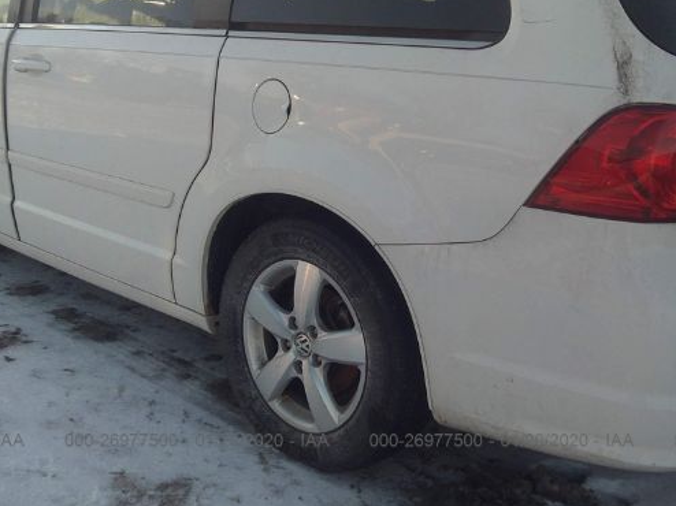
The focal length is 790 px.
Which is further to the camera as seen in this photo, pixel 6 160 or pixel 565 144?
pixel 6 160

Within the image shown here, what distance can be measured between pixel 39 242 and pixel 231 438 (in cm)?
130

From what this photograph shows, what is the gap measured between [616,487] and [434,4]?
1527 millimetres

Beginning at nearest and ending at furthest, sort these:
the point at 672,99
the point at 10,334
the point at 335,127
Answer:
1. the point at 672,99
2. the point at 335,127
3. the point at 10,334

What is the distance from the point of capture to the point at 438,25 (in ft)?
6.44

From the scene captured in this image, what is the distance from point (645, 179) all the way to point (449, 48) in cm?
57

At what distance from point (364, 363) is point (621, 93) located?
38.6 inches

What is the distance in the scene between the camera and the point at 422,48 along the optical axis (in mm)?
1958

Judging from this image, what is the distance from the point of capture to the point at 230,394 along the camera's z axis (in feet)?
9.41

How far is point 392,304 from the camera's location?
211 cm

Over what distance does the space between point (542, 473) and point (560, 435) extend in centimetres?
65

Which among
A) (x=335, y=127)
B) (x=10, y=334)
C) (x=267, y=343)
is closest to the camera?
(x=335, y=127)

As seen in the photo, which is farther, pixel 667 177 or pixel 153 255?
pixel 153 255

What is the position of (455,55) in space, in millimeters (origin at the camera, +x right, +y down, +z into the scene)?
(285, -481, 1890)

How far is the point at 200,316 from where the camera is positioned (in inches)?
105

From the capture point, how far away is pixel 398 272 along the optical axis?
2.02 m

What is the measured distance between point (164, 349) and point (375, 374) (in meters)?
1.34

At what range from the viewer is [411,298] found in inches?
79.4

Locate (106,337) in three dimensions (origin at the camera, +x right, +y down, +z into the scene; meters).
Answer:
(-0.96, 0.35, 3.31)

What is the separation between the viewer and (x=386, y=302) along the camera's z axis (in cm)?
211

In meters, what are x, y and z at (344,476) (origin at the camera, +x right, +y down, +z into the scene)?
(0.02, 0.67, 2.40)

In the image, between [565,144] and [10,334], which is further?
[10,334]

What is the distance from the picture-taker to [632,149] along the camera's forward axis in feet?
5.46
